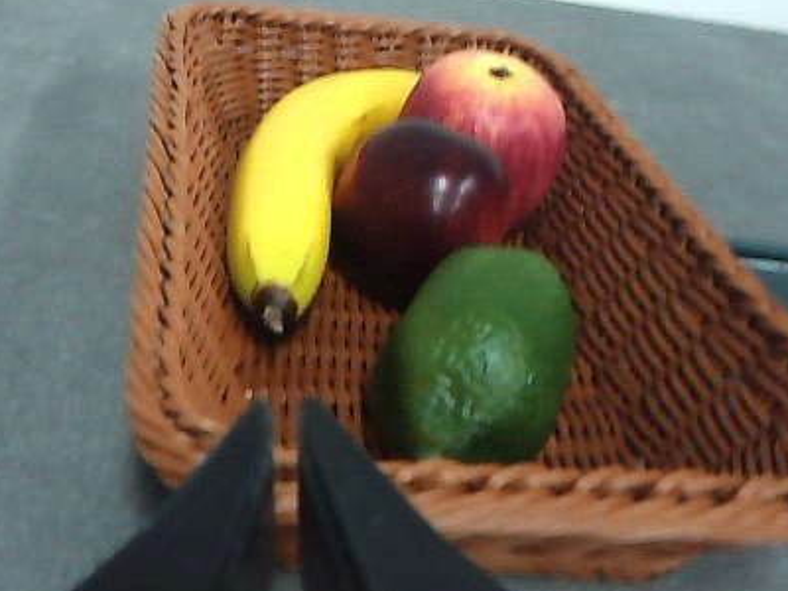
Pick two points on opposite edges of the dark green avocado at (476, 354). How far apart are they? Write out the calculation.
Actual span ~ 5.1 cm
Endpoints: (386, 340), (569, 370)
Span in the image = sqrt((569 - 386)**2 + (370 - 340)**2) = 185 px
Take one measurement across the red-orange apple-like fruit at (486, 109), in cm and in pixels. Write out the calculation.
Actual span ~ 6.7 cm
Endpoints: (439, 58), (552, 179)
Span in the image = sqrt((552 - 439)**2 + (179 - 58)**2) = 166 px
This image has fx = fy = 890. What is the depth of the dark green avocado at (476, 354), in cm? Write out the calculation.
Depth = focal length * actual span / span in the image = 890 * 5.1 / 185 = 24.5 cm
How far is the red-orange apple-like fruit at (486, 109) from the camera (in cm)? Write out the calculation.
Depth = focal length * actual span / span in the image = 890 * 6.7 / 166 = 35.9 cm
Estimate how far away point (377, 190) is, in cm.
31.4
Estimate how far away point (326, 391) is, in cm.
29.0
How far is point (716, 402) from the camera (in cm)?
27.0
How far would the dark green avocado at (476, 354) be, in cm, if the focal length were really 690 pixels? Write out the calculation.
Depth = focal length * actual span / span in the image = 690 * 5.1 / 185 = 19.0 cm
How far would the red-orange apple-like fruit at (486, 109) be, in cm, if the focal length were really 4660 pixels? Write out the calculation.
Depth = focal length * actual span / span in the image = 4660 * 6.7 / 166 = 188.1 cm
